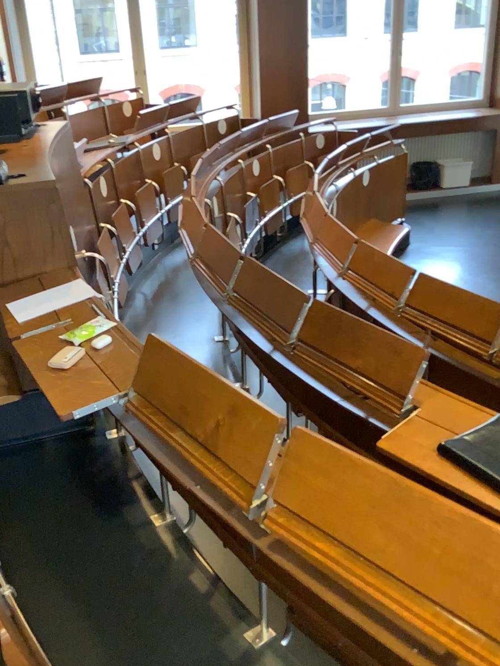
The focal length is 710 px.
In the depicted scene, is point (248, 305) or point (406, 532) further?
point (248, 305)

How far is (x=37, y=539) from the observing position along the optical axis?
2.51 meters

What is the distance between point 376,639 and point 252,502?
1.18 feet

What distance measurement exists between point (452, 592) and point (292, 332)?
5.11 ft

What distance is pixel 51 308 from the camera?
248 cm

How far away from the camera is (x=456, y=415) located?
2096 mm

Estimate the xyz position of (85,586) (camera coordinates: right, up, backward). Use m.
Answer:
(-0.54, -0.83, -2.29)

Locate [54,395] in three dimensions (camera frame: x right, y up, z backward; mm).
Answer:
(-551, -176, -1978)

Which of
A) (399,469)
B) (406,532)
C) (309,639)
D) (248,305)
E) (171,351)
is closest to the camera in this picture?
(406,532)

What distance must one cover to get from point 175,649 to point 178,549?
456 mm

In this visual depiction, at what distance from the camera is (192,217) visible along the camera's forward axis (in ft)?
12.2

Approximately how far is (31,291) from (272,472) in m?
1.64

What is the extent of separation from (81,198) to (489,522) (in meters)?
3.64

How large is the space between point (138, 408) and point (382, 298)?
1.95 m

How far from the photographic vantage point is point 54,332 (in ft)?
7.55

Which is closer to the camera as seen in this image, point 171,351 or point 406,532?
point 406,532

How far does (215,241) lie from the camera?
3.34 metres

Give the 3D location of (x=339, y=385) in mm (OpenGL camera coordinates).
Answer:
(307, -181, -2449)

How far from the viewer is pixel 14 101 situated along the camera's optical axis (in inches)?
143

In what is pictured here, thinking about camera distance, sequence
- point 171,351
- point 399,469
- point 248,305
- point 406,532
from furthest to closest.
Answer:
point 248,305 > point 399,469 > point 171,351 > point 406,532

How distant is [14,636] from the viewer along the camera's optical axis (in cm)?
135

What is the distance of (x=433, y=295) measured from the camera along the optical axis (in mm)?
3189

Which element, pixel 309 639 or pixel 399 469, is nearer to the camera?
pixel 309 639
